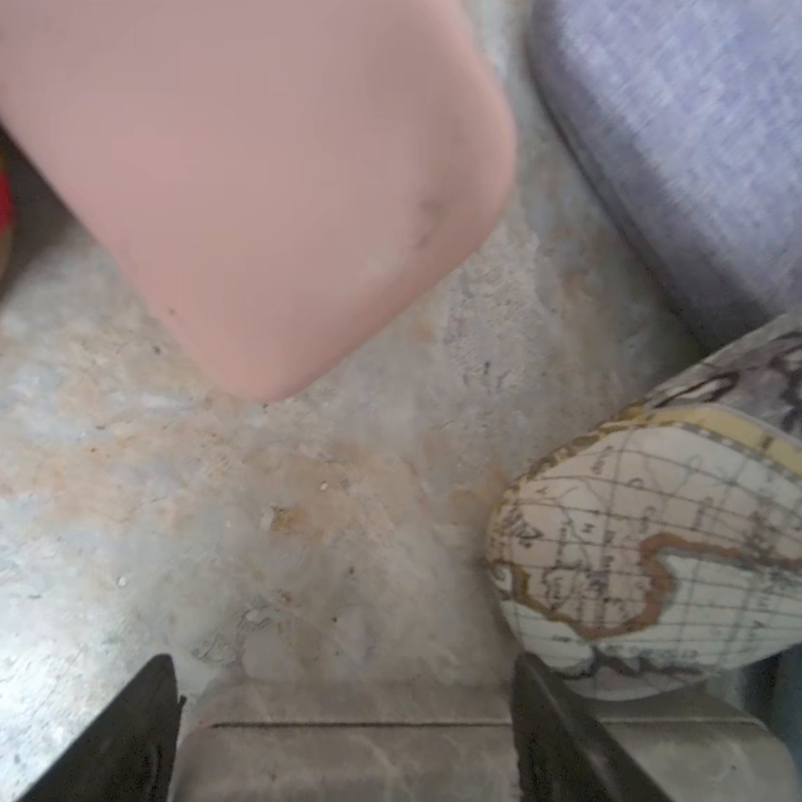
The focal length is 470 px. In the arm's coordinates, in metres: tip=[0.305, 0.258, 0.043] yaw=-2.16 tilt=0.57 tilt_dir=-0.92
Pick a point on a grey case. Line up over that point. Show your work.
Grey case: pixel (342, 755)
Where the gripper would land: (318, 621)
Offset right in the picture ≈ 0.000 m
Offset up in the picture ≈ -0.012 m
Picture right, in the arm's axes = (cos(yaw), sin(yaw)) = (cos(-2.16), sin(-2.16)) = (-0.556, -0.831)
Picture up, in the arm's axes = (-sin(yaw), cos(yaw)) = (0.831, -0.556)
Move = offset right × picture right + offset up × picture up = 0.000 × (-0.556, -0.831) + (-0.012) × (0.831, -0.556) = (-0.010, 0.007) m
New position = tip + move = (0.305, 0.258) + (-0.010, 0.007) = (0.295, 0.265) m
Distance to move = √((-0.010)² + 0.007²) = 0.012 m
Lined up to begin with (within 0.02 m)? 0.012 < 0.02, so yes
